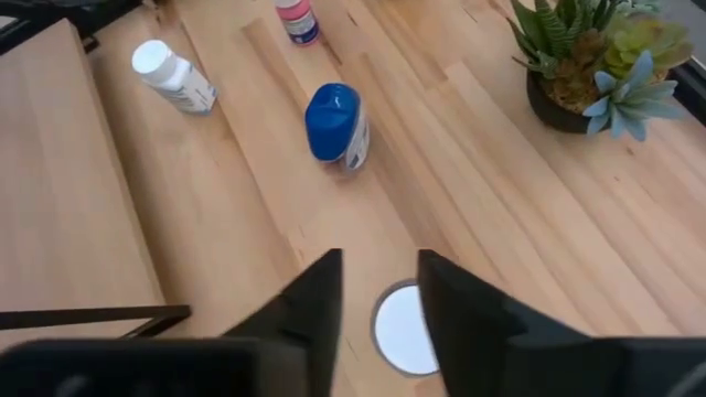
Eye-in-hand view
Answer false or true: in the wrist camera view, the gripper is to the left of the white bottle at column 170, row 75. False.
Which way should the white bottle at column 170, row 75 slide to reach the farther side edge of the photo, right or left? Right.
